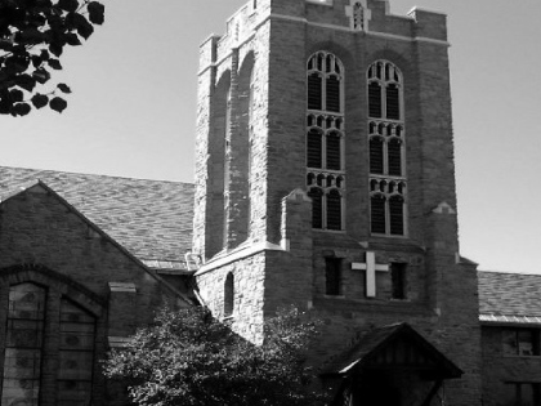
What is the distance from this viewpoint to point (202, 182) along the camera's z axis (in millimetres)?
40124

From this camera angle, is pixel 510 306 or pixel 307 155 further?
pixel 510 306

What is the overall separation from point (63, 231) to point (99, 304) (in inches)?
103

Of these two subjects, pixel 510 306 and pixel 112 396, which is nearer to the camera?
pixel 112 396

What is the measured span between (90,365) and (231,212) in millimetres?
8728

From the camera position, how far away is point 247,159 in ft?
126

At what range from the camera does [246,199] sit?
123ft

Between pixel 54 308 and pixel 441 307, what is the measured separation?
1340cm

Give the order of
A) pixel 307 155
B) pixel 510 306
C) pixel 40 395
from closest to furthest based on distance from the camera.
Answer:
pixel 40 395 < pixel 307 155 < pixel 510 306

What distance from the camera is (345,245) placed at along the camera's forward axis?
35.1 meters

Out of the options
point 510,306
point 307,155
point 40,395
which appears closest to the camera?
point 40,395

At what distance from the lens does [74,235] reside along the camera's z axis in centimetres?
3197

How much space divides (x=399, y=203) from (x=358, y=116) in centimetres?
362

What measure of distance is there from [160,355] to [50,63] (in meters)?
22.3

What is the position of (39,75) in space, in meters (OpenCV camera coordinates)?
(-1.77, -0.98, 7.66)

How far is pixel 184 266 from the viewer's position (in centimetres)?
3896

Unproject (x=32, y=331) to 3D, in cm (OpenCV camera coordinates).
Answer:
(-733, 398, 3088)

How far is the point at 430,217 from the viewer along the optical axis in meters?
36.0

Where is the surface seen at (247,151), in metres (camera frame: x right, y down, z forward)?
(-0.87, -2.00, 38.26)

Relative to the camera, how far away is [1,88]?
7394 millimetres

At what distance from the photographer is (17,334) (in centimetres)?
3071

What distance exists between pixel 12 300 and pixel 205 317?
20.8ft

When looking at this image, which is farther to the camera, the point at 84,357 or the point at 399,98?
the point at 399,98
